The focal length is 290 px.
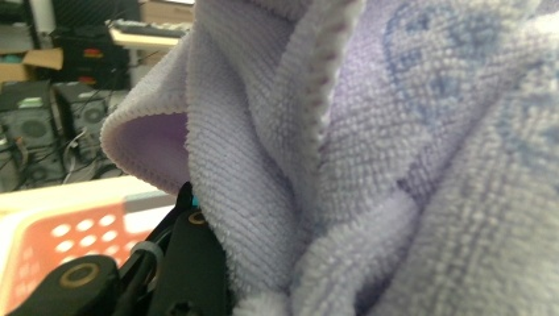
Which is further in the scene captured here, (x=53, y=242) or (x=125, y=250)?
(x=125, y=250)

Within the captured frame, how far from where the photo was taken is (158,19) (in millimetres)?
1785

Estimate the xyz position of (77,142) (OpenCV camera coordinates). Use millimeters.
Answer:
(-989, -74, 1387)

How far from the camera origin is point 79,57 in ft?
6.939

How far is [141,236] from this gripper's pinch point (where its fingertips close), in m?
0.204

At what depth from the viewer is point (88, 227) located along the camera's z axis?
0.228 m

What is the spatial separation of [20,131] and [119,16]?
83.1 cm

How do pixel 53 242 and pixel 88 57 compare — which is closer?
pixel 53 242

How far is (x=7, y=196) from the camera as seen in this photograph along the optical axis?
341 millimetres

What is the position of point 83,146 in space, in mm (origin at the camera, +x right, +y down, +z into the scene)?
(-975, -56, 1413)

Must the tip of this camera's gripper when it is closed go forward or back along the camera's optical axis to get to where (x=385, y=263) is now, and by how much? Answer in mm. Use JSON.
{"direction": "back", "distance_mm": 57}

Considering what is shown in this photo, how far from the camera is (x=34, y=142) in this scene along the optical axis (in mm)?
1253

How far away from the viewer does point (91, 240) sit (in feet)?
0.761

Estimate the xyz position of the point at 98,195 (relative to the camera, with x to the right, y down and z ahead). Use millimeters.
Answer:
(-233, 48, 366)

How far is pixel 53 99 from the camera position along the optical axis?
1378 mm

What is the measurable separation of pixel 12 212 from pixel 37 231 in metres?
0.167

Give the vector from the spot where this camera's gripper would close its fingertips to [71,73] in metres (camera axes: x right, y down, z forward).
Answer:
(-1.563, -0.643, 2.007)

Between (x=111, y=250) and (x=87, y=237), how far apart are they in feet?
0.078

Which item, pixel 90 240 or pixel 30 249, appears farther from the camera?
pixel 90 240

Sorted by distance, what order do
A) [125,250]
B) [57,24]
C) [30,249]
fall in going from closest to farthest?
[30,249], [125,250], [57,24]

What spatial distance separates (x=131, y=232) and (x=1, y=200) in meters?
0.211

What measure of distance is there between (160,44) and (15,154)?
0.792 meters

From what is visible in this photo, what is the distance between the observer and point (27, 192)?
35.1 centimetres

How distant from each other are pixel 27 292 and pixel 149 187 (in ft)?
0.710

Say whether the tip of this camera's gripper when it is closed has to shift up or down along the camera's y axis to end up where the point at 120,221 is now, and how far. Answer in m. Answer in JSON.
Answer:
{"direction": "down", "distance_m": 0.047}

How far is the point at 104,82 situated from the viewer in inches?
87.95

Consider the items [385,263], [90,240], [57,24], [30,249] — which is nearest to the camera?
[385,263]
